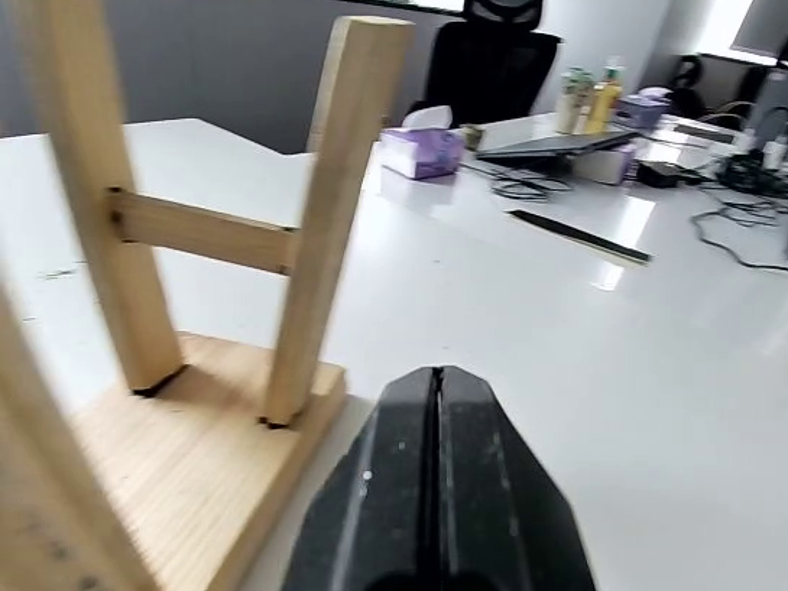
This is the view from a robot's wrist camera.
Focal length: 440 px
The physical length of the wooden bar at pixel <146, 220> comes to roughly 8.4 cm.
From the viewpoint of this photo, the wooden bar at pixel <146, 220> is 20.1 cm away.
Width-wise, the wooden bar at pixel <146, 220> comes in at 2.0 cm.
